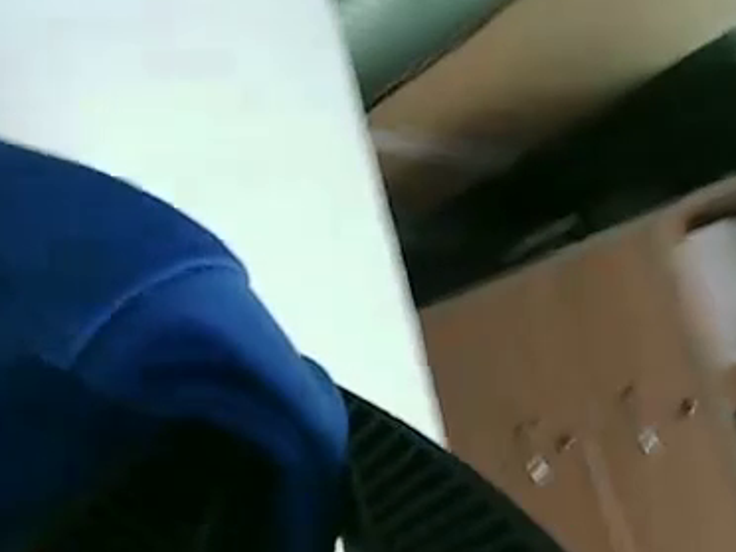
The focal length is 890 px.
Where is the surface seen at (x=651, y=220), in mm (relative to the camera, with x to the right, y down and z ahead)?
(405, -79, 1282)

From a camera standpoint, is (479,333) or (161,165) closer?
(161,165)

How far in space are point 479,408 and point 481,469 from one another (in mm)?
99

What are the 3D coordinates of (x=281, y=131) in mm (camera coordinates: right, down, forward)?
(-56, -95, 583)

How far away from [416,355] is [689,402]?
75.0 cm

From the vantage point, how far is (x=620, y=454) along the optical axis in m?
1.289

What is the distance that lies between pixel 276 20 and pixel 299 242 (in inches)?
6.58

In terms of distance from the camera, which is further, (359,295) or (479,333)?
(479,333)

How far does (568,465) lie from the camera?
4.416 feet

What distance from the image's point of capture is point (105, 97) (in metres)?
0.488

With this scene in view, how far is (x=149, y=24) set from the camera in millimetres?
530

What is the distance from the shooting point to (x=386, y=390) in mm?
571

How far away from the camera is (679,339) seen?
4.070 feet

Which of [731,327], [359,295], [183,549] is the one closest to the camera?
[183,549]

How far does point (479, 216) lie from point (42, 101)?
6.386 feet

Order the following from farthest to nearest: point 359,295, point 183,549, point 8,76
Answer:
1. point 359,295
2. point 8,76
3. point 183,549

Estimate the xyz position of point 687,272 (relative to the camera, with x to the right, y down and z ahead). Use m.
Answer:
(0.444, -0.006, 1.250)

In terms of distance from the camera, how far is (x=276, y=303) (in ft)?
1.731

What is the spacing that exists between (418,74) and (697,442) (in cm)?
82.8

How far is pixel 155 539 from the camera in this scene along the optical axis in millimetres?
99

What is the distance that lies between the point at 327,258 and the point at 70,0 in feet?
0.703

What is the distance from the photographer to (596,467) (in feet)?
4.310
